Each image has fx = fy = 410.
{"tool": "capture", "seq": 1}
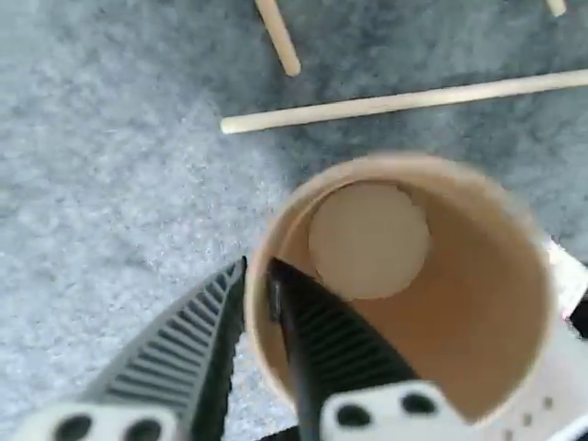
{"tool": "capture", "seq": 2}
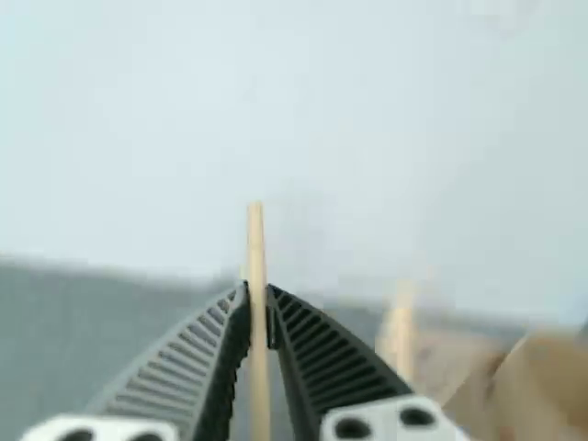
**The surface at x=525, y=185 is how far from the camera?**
About 42.3 cm.

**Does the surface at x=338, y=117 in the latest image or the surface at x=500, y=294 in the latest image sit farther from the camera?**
The more distant is the surface at x=500, y=294 in the latest image.

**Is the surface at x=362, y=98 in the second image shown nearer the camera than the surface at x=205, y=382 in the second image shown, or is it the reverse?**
The surface at x=205, y=382 in the second image shown, I think.

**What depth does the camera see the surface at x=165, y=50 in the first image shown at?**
13.6 cm, roughly.

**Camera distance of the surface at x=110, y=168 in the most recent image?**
The camera is 40.5 cm from the surface at x=110, y=168 in the most recent image.

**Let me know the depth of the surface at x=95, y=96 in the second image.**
Somewhere near 35.8 cm.

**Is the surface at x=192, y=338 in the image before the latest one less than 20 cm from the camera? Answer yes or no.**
Yes

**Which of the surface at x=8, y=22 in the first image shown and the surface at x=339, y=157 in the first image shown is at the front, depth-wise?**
The surface at x=8, y=22 in the first image shown, by the look of it.

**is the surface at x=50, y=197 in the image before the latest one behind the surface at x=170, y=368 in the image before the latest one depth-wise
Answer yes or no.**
Yes

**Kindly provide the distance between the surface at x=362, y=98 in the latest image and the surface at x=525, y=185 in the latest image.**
Best guess: 19.6 cm.

